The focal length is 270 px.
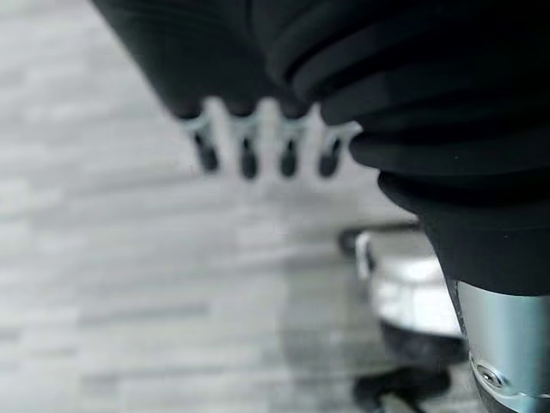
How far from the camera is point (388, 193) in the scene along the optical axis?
133 mm

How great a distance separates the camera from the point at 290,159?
7.47 inches

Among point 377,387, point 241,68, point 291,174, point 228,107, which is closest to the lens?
point 241,68

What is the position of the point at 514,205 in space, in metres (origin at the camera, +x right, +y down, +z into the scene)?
(0.088, -0.006, 0.101)

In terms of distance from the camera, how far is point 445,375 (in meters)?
0.52

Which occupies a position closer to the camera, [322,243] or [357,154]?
[357,154]

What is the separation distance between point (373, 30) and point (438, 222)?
8.0 cm

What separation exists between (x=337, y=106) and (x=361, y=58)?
0.65 inches

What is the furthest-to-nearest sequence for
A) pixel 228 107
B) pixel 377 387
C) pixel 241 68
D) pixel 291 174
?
pixel 377 387
pixel 291 174
pixel 228 107
pixel 241 68

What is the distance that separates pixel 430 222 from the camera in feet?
0.40

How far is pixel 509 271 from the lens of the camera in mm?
122

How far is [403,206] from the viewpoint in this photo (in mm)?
127

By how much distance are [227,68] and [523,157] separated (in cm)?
10.7

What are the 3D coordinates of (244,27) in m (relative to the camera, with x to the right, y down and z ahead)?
(-0.011, -0.057, 0.080)

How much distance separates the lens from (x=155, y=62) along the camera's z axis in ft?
0.31

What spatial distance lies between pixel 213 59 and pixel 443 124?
0.281 feet

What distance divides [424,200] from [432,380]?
566mm

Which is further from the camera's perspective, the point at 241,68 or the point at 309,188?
the point at 309,188

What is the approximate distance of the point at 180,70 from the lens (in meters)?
0.10

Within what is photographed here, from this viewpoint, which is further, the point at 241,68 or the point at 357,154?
the point at 357,154

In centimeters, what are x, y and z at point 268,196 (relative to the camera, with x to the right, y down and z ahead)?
(-2.7, -5.6, 59.2)

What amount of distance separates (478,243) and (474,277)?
0.88 inches

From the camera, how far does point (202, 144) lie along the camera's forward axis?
160 mm
